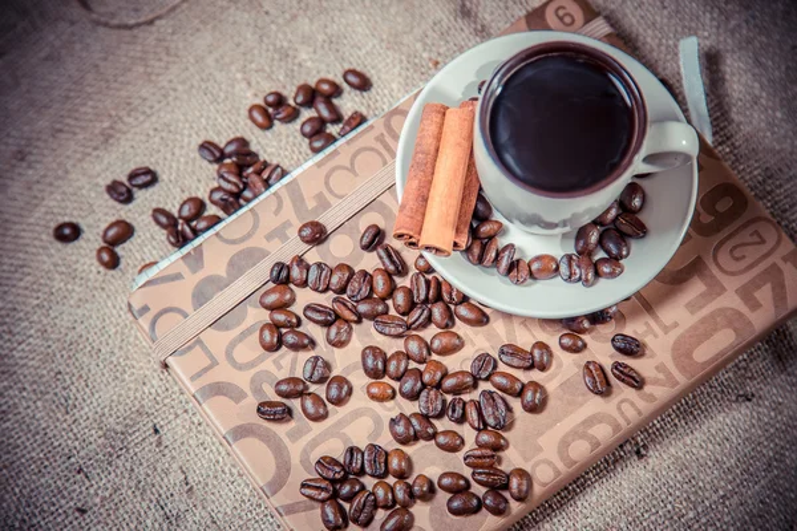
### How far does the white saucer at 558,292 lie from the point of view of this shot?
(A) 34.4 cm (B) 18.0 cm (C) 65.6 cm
(A) 34.4 cm

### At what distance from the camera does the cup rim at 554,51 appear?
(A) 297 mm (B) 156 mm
(A) 297 mm

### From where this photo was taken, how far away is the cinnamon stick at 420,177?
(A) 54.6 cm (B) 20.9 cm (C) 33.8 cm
(C) 33.8 cm

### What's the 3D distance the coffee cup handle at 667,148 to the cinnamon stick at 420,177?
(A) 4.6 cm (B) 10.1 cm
(B) 10.1 cm

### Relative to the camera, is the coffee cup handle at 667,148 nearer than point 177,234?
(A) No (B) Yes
(B) Yes

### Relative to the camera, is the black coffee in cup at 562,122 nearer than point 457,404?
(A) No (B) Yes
(B) Yes

